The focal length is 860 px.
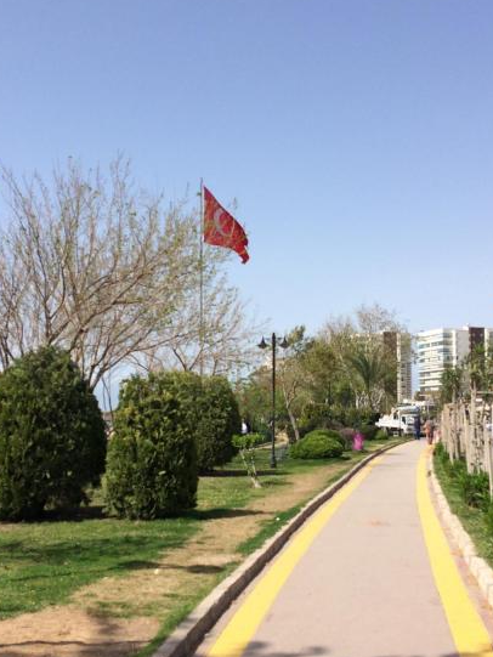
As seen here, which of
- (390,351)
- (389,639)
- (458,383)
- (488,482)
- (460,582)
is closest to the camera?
(389,639)

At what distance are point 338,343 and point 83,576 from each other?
55.7 metres

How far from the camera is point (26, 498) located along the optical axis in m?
13.5

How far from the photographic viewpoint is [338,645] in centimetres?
641

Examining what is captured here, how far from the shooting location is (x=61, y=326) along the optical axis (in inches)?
939

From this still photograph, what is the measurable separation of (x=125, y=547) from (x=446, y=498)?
26.9 ft

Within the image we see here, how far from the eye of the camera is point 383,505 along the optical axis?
16633 mm

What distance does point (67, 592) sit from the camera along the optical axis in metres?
8.00

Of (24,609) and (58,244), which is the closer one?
(24,609)

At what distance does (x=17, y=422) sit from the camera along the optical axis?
44.5ft

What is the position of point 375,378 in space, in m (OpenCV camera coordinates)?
(9.51, 3.67, 62.76)

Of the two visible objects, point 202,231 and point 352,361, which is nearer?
point 202,231

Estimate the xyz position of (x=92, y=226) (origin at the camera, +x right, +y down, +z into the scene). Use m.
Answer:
(-4.35, -2.88, 24.33)

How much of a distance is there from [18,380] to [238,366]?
23.9 m

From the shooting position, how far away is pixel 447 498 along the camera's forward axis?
16.9 m

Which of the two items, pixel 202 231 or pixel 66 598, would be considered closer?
pixel 66 598

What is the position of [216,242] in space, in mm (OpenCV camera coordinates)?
(-990, -2866, 28595)

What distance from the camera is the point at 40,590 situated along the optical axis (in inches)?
318

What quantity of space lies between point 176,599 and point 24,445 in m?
6.45

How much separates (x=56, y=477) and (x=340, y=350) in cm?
5039

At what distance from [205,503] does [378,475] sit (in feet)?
31.8

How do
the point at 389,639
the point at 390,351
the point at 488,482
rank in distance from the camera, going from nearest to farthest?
the point at 389,639 → the point at 488,482 → the point at 390,351

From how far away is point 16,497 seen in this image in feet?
44.2
